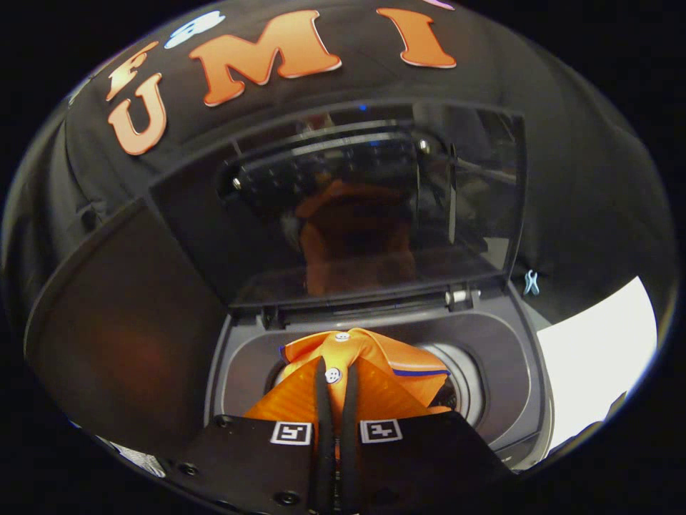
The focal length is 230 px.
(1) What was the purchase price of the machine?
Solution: The photo cannot tell.
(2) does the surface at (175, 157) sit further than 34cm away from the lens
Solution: Yes
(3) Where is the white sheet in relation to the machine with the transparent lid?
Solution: The white sheet is to the right of the machine.
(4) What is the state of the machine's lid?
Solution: It is open.
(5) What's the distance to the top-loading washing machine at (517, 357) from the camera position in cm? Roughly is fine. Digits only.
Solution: 17
